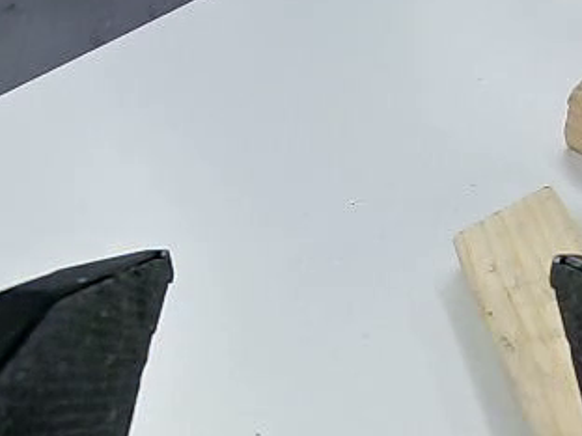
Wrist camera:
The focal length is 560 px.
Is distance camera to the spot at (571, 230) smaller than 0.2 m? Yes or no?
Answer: Yes.
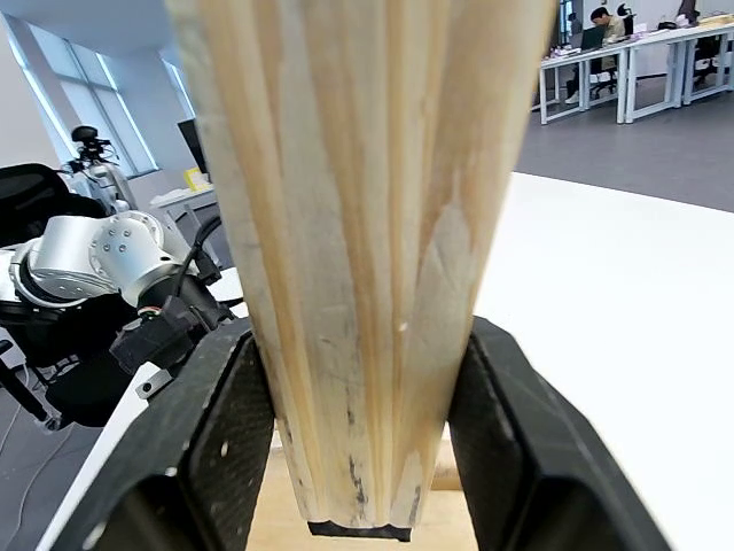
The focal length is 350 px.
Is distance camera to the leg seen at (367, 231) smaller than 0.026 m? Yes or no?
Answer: No.
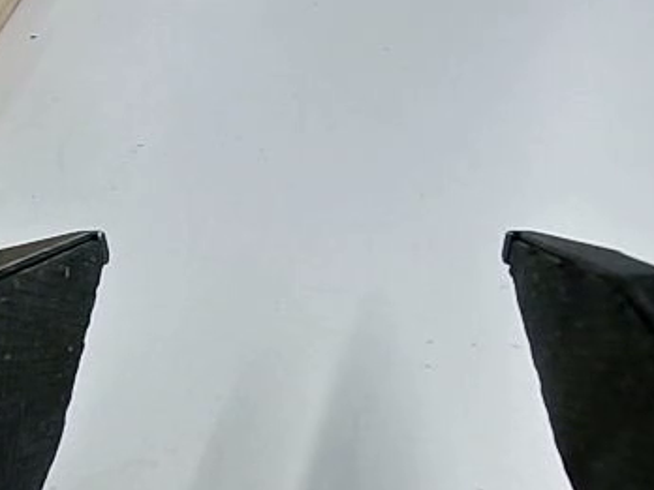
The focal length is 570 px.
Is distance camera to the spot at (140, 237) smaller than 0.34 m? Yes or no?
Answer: Yes.
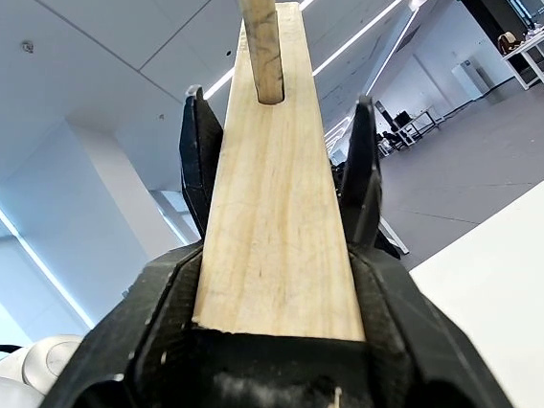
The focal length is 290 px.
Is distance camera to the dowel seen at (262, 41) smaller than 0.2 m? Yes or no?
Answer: Yes.
